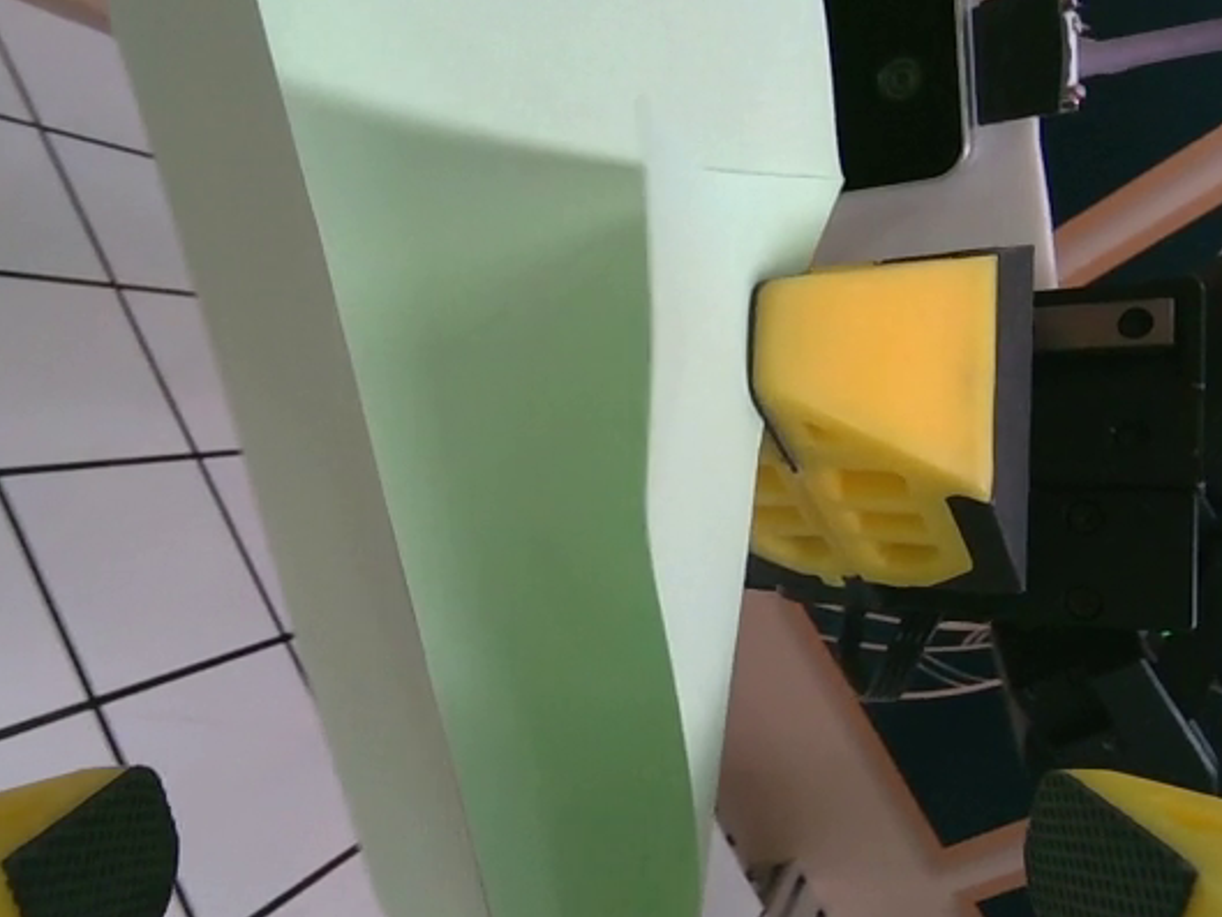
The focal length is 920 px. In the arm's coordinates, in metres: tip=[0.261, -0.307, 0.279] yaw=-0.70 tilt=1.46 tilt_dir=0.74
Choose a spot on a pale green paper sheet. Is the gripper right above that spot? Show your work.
Pale green paper sheet: pixel (477, 276)
Where the gripper would land: below the picture
Gap right in the picture: about -0.044 m
Gap up in the picture: about 0.020 m
Picture right, in the arm's axes = (cos(yaw), sin(yaw)) = (cos(-0.70), sin(-0.70)) = (0.765, -0.644)
Picture up, in the arm's axes = (-sin(yaw), cos(yaw)) = (0.644, 0.765)
Move = gap right * picture right + gap up * picture up = -0.044 * (0.765, -0.644) + 0.020 * (0.644, 0.765) = (-0.021, 0.044) m
New position = tip + move = (0.261, -0.307) + (-0.021, 0.044) = (0.240, -0.263) m
Distance to move = sqrt((-0.021)^2 + 0.044^2) = 0.049 m
Lined up (within 0.02 m)? 0.049 >= 0.02, so no
